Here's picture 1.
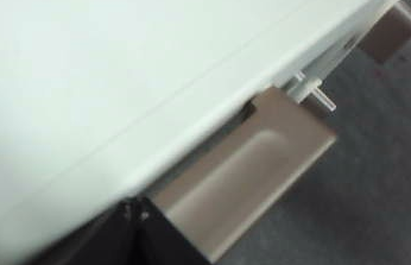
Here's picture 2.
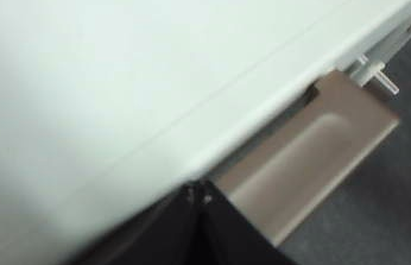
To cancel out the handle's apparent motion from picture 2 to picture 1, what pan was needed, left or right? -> Left
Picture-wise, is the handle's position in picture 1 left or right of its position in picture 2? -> Left
